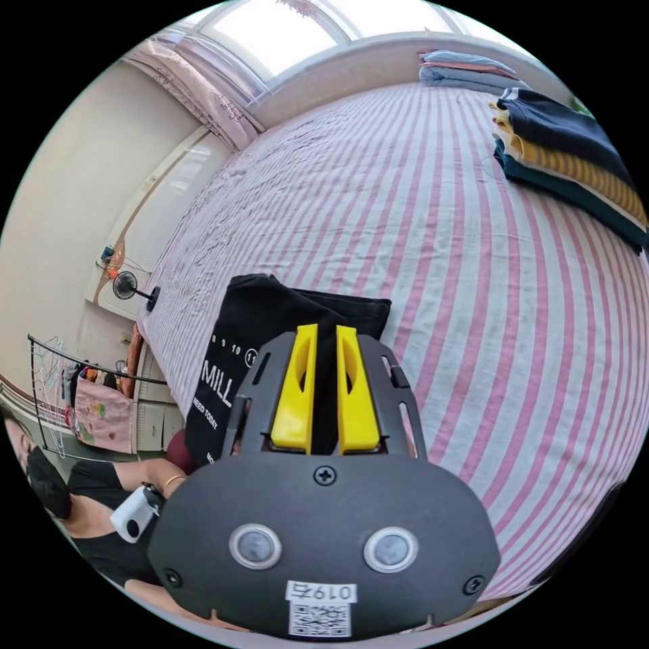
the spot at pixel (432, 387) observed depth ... 24 centimeters
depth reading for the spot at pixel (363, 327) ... 29 centimeters
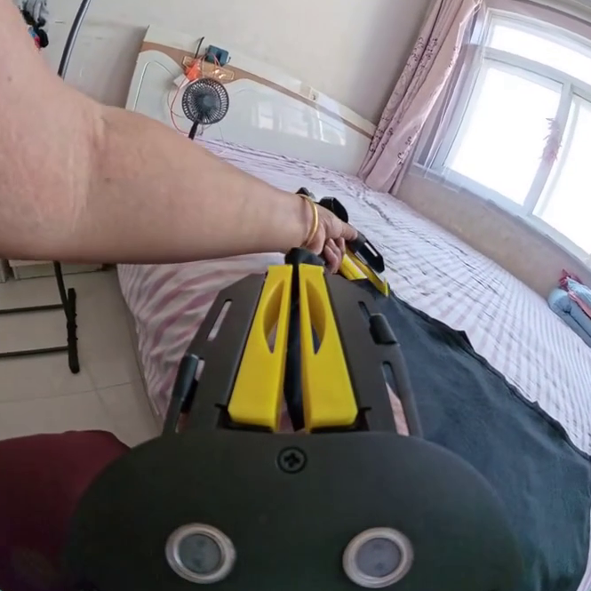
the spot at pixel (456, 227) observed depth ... 251 centimeters
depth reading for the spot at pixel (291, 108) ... 195 centimeters
